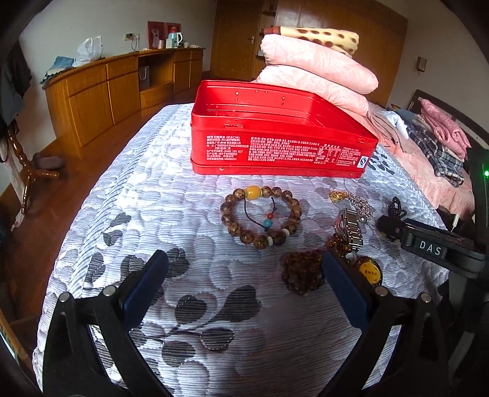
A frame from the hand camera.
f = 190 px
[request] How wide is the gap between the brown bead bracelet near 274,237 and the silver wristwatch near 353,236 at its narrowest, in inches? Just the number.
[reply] 1.8
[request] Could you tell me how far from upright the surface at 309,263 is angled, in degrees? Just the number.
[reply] 86
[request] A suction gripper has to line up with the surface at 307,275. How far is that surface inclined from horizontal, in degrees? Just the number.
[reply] 28
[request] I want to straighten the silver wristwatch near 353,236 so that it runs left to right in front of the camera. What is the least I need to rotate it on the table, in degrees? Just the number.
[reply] 78
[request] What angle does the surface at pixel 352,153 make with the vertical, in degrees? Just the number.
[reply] 1
